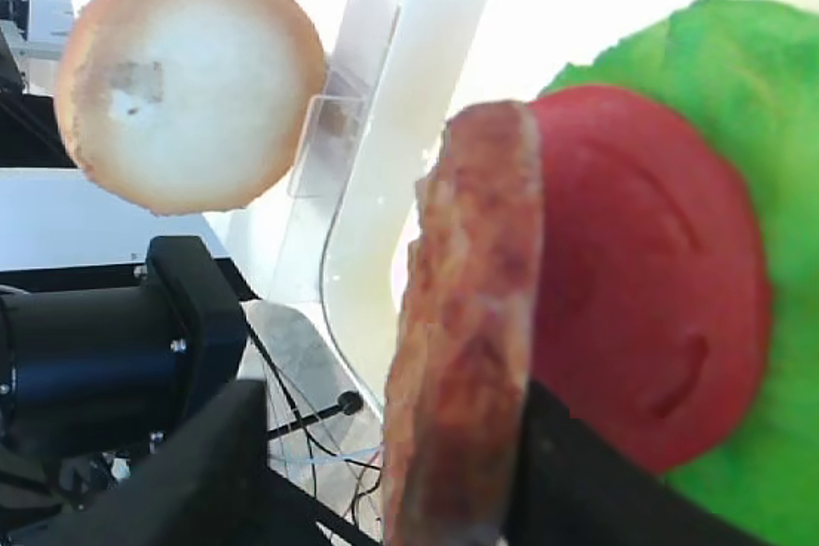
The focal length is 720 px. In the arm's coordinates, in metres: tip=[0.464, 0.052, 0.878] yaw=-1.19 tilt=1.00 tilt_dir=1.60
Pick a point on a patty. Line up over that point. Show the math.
Patty: at (460, 344)
Spot straight below the gripper: (594, 385)
Error right in the picture ~ 0.021 m (measured in the arm's xy plane; from this camera angle, the point appears left of the landing spot)
Error up in the picture ~ 0.017 m
Picture right, in the arm's axes = (cos(yaw), sin(yaw)) = (cos(-1.19), sin(-1.19)) = (0.372, -0.928)
Picture up, in the arm's axes = (-sin(yaw), cos(yaw)) = (0.928, 0.372)
Move = error right * picture right + error up * picture up = 0.021 * (0.372, -0.928) + 0.017 * (0.928, 0.372) = (0.024, -0.013) m
Goal = tip + move = (0.464, 0.052) + (0.024, -0.013) = (0.488, 0.039) m
Length of the move = sqrt(0.024**2 + (-0.013)**2) = 0.027 m
Lined up to begin with (within 0.02 m)? 0.027 >= 0.02, so no
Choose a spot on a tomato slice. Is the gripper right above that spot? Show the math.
Tomato slice: at (649, 276)
Spot straight below the gripper: (594, 385)
Error right in the picture ~ 0.013 m
Error up in the picture ~ 0.024 m
Picture right, in the arm's axes = (cos(yaw), sin(yaw)) = (cos(-1.19), sin(-1.19)) = (0.372, -0.928)
Picture up, in the arm's axes = (-sin(yaw), cos(yaw)) = (0.928, 0.372)
Move = error right * picture right + error up * picture up = 0.013 * (0.372, -0.928) + 0.024 * (0.928, 0.372) = (0.027, -0.003) m
Goal = tip + move = (0.464, 0.052) + (0.027, -0.003) = (0.491, 0.049) m
Length of the move = sqrt(0.027**2 + (-0.003)**2) = 0.027 m
Lined up (within 0.02 m)? 0.027 >= 0.02, so no
